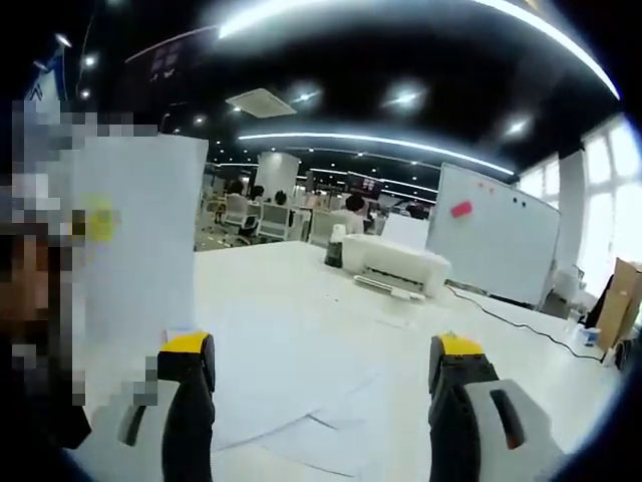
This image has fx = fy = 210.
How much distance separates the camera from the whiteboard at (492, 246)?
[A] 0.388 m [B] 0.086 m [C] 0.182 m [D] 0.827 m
D
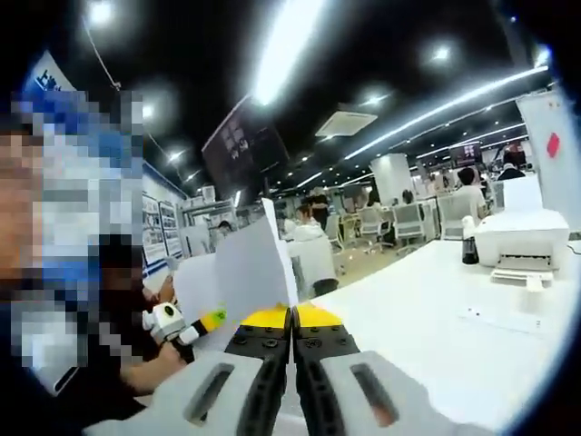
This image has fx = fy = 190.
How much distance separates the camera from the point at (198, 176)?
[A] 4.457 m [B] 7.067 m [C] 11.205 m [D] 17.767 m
A
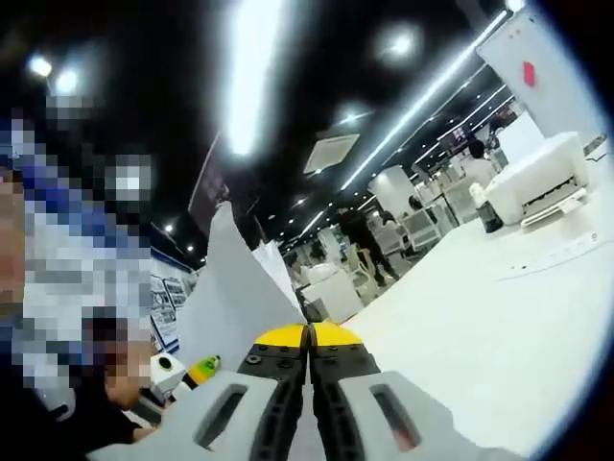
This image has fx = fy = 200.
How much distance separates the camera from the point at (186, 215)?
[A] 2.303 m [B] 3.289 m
B
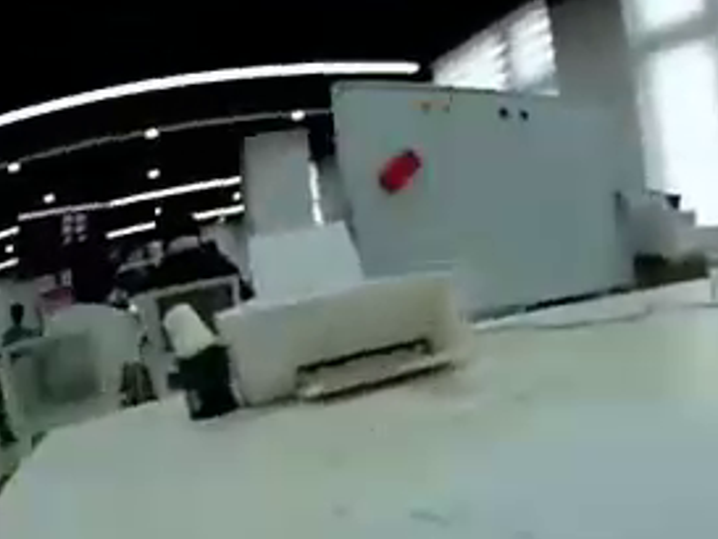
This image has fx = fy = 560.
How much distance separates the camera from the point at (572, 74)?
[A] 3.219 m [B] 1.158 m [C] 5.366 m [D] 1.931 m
A
